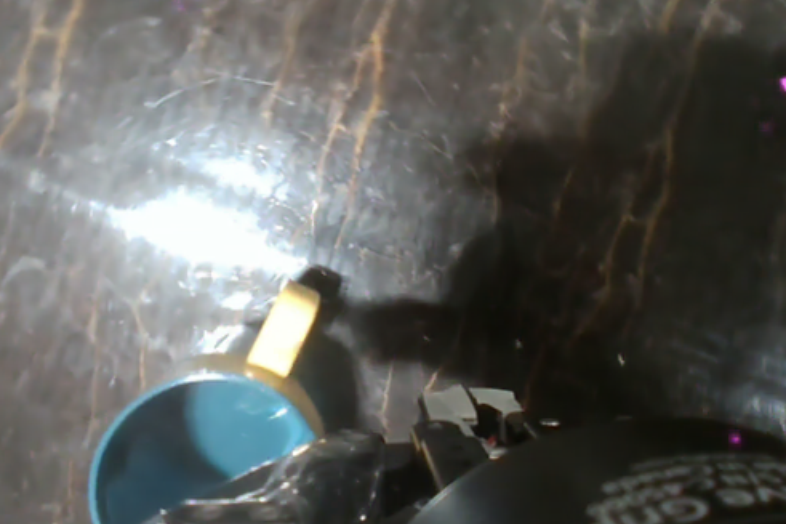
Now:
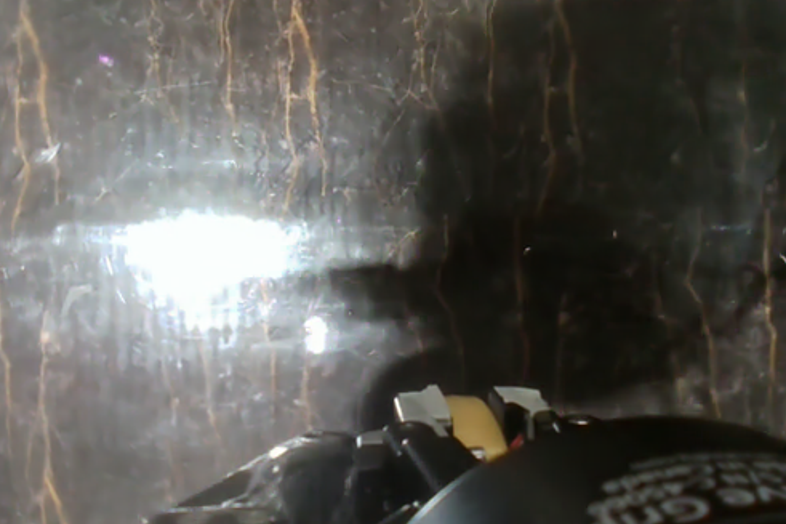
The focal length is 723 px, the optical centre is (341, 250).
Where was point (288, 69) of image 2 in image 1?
[346, 96]
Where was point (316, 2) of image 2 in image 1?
[403, 33]
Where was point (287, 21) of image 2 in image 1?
[363, 43]
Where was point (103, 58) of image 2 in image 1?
[147, 14]
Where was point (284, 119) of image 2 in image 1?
[321, 149]
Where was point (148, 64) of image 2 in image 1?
[193, 38]
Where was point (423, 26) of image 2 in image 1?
[512, 100]
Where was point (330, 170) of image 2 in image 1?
[353, 223]
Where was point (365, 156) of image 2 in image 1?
[397, 220]
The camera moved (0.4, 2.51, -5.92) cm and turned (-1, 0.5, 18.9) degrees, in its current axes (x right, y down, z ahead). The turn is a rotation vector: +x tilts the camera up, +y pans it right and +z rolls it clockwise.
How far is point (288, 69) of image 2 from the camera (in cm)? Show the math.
Match in image 1: (346, 96)
Lens distortion: small
With the camera's turn undone = (346, 96) rotated by (1, -0.5, -18.9) degrees = (287, 91)
Parallax in y = 91 − 69 = 22 px
Pixels from centre = 91 − 250 = -159 px
Depth = (focal length × move down − pixels from centre × move ahead) ÷ parallax = (723 × 2.51 − (-159) × (-5.92)) ÷ 22 = (1814.73 − 941.28) ÷ 22 = 873.45 ÷ 22 = 39.7 cm
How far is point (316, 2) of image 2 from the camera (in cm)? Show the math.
Match in image 1: (403, 33)
Lens distortion: small
With the camera's turn undone = (403, 33) rotated by (1, -0.5, -18.9) degrees = (321, 12)
Parallax in y = 12 − 2 = 10 px
Pixels from centre = 12 − 250 = -238 px
Depth = (focal length × move down − pixels from centre × move ahead) ÷ parallax = (723 × 2.51 − (-238) × (-5.92)) ÷ 10 = (1814.73 − 1408.96) ÷ 10 = 405.77 ÷ 10 = 40.6 cm
